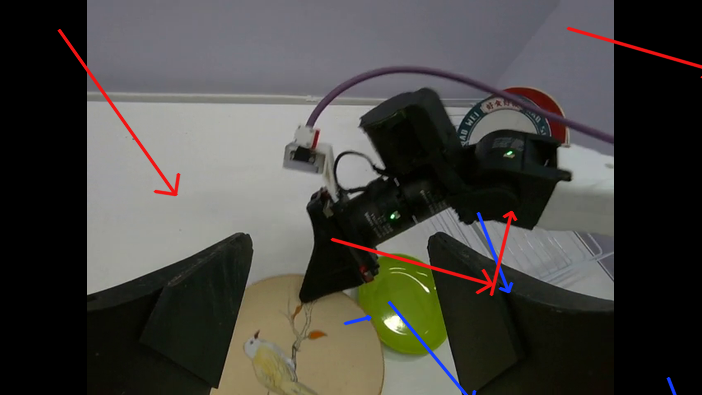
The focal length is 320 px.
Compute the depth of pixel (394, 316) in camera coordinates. roughly 46.8 cm
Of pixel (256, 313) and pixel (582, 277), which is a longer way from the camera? pixel (582, 277)
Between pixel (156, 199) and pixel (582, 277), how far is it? roughly 79.5 cm
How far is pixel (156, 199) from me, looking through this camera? roughly 45.6 cm
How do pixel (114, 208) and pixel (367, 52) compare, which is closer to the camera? pixel (114, 208)
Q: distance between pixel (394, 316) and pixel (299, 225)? roughly 20.0 cm
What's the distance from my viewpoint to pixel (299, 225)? roughly 50.9 cm
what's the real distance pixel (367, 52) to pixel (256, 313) roughly 56.6 cm
